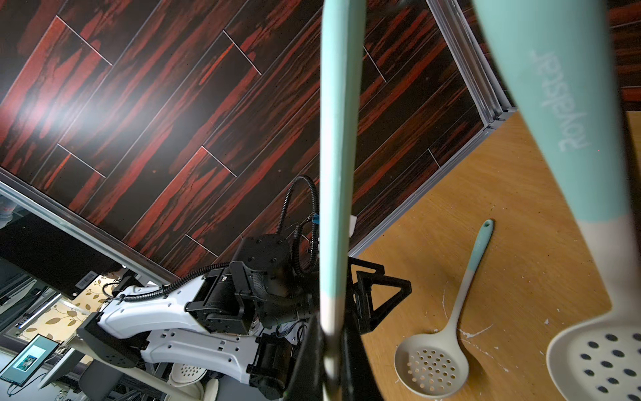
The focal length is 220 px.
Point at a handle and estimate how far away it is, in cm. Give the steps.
Pixel: (486, 230)
Edges: (449, 330), (490, 219)
Size in the image = √((490 - 449)² + (330 - 219)²) = 118 px
Physical size ≈ 21.2 cm
Distance from the camera = focal length × physical size / size in the image = 220 × 21.2 / 118 = 39.5 cm
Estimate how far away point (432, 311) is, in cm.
41.1
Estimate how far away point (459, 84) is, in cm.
61.6
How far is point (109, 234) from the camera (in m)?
0.62
